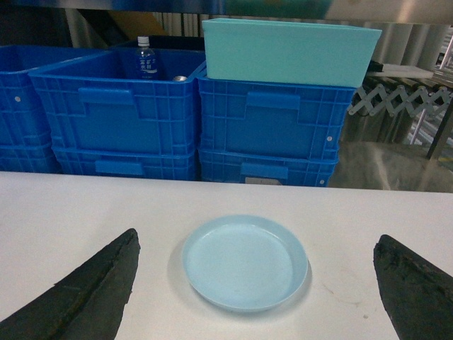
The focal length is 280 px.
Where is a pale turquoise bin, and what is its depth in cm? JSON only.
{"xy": [287, 49], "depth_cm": 51.1}
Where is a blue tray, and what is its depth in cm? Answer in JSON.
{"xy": [245, 262], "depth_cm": 42.8}
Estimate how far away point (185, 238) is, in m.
0.469
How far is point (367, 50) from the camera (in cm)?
50.3
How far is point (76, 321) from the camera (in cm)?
6.6
